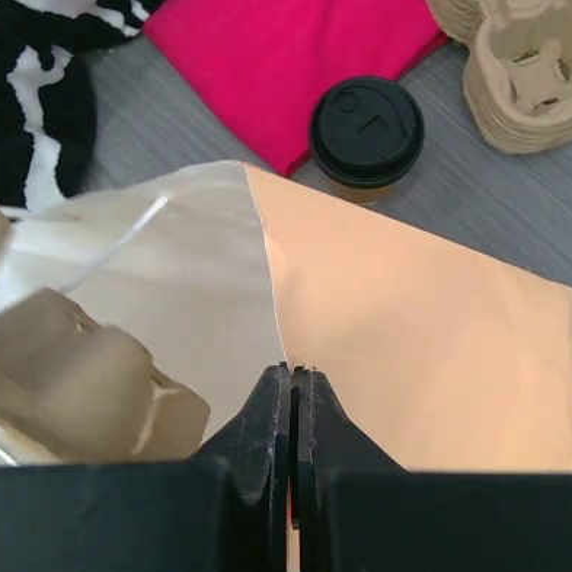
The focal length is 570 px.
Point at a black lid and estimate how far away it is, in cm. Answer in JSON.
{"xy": [367, 124], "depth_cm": 42.4}
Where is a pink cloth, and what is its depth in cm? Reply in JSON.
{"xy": [259, 37], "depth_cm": 52.2}
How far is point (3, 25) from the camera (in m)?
0.432
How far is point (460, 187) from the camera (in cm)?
52.0
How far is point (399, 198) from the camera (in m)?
0.520
